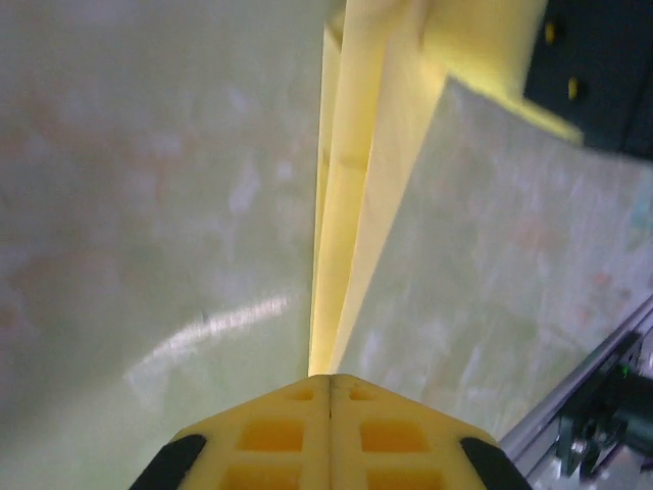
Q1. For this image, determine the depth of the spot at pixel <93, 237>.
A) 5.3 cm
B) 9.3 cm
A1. B)

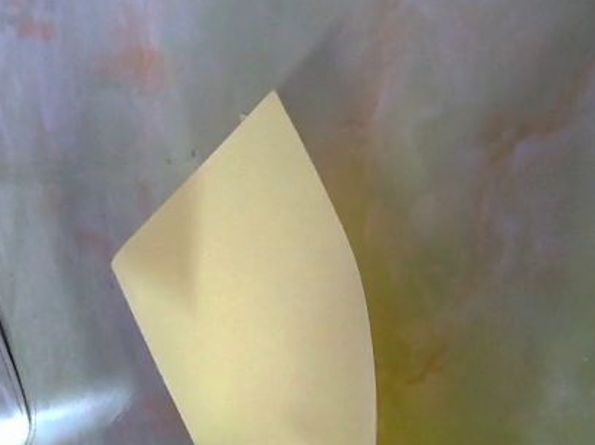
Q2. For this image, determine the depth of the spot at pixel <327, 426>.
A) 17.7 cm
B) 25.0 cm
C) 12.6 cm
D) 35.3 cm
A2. C)

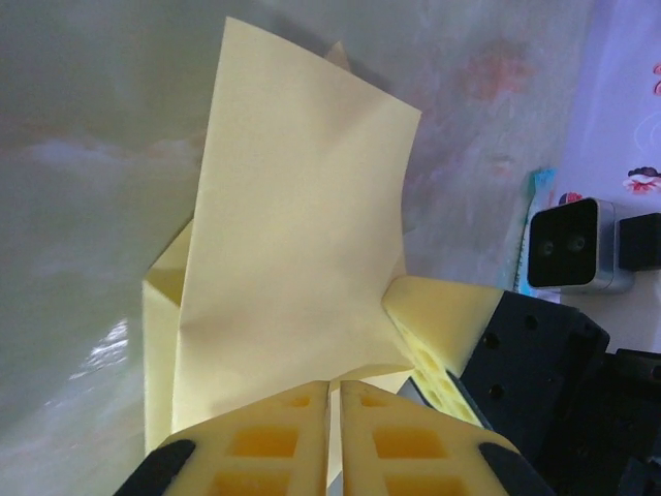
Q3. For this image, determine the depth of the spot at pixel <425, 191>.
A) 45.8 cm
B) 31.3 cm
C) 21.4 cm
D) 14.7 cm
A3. C)

